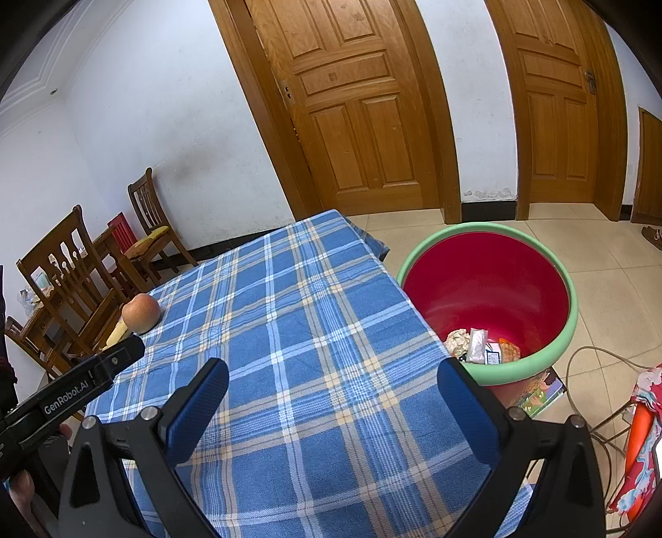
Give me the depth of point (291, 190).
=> 139.2cm
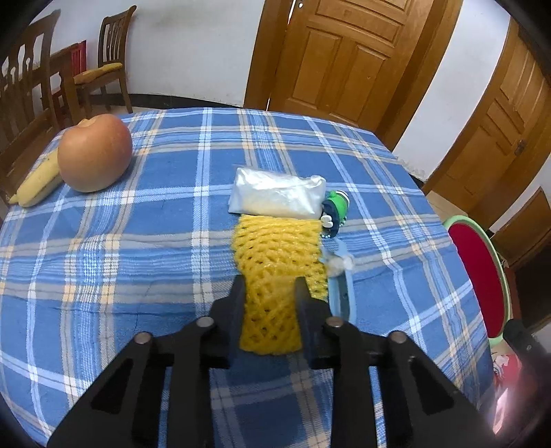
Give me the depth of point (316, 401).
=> 9.2cm
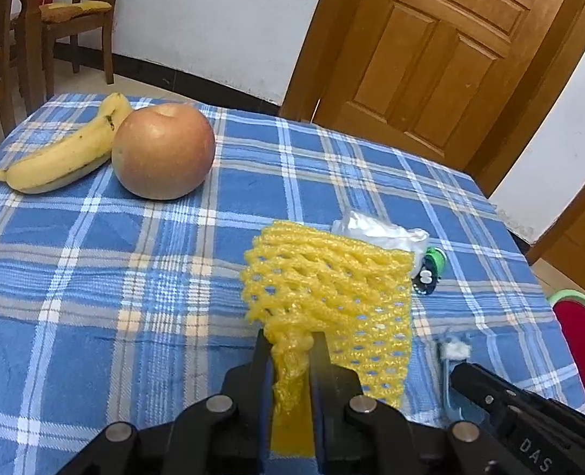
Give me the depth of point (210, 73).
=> 139.1cm
